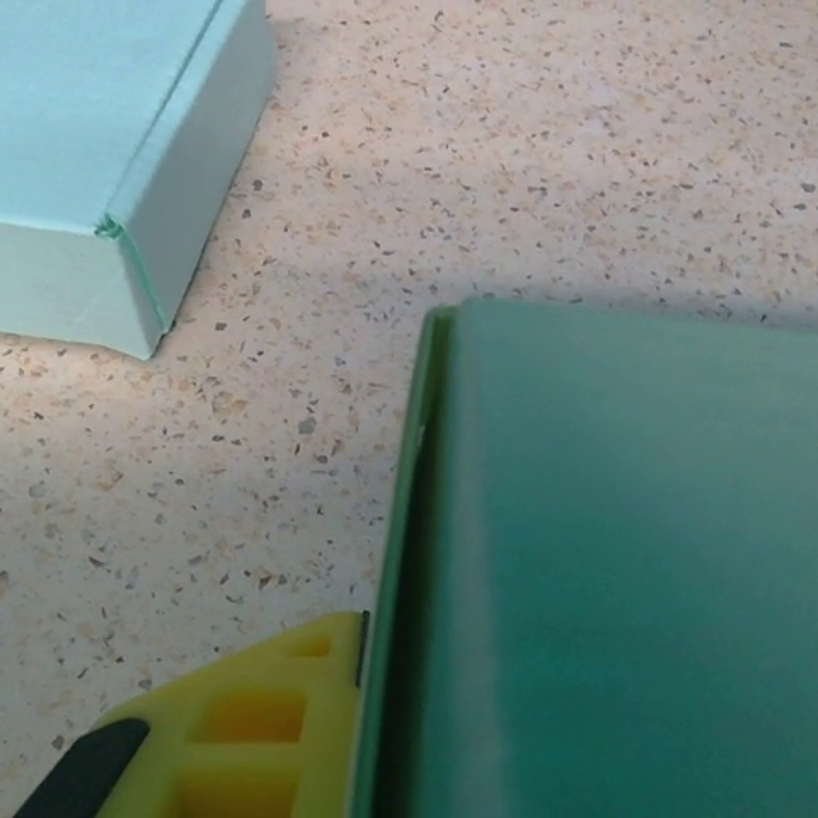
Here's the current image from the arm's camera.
left/right distance from the fingertips to the light blue closed box at <12, 137>
Use a full sentence.
To be in line with the light blue closed box at <12, 137>, the fingertips should slide 8.7 centimetres left.
In gripper-forward terms, how far away is the light blue closed box at <12, 137> from the tips? Use a full sentence.
The light blue closed box at <12, 137> lies ahead of the gripper tips, along the gripper axis, by 9.7 centimetres.
